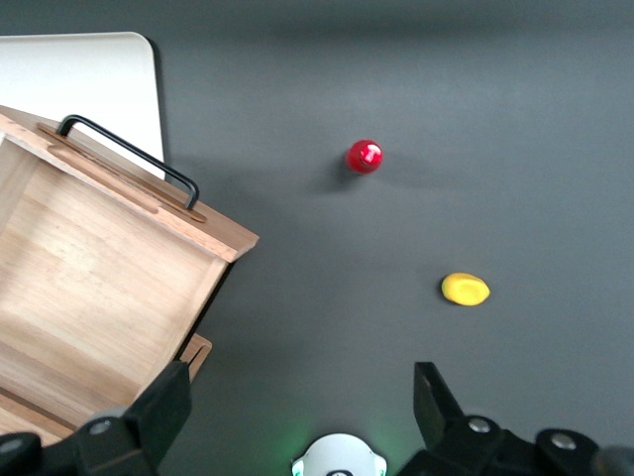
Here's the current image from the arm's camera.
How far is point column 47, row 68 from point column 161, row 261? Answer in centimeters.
44.6cm.
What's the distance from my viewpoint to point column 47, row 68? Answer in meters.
0.652m.
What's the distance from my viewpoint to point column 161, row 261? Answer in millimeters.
494mm.
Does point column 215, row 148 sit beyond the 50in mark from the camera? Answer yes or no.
No.
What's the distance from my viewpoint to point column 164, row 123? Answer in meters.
0.667m.
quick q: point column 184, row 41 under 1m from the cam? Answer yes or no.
Yes.
